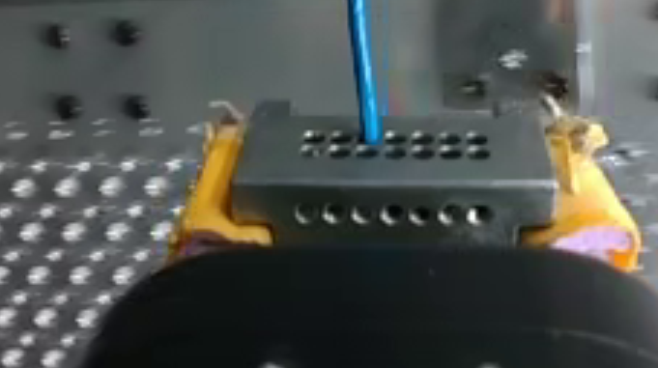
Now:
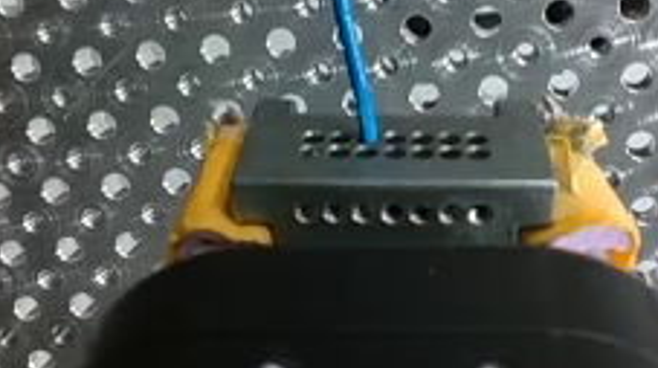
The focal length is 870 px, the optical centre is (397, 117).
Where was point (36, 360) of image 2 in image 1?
out of view
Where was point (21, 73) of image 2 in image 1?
[158, 239]
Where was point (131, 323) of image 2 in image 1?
on the gripper
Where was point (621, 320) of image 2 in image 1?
on the gripper
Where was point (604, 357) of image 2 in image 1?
on the gripper
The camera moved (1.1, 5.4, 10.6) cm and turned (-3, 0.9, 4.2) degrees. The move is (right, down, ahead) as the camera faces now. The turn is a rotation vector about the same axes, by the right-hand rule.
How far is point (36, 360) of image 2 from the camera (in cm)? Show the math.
Same point in image 1: out of view, so can't triangulate
Depth ≈ 29.2 cm
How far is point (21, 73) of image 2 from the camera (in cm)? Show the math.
Same point in image 1: (158, 239)
Lens distortion: small
Corrected for the turn = (158, 239) rotated by (3, -0.9, -4.2) degrees = (153, 211)
Shift in y = 211 − 73 = 138 px
Pixels from centre = 211 − 117 = 94 px
Depth = (focal length × move down − pixels from centre × move ahead) ÷ shift = (870 × 5.4 − 94 × 10.6) ÷ 138 = (4698 − 996.4) ÷ 138 = 3701.6 ÷ 138 = 26.8 cm
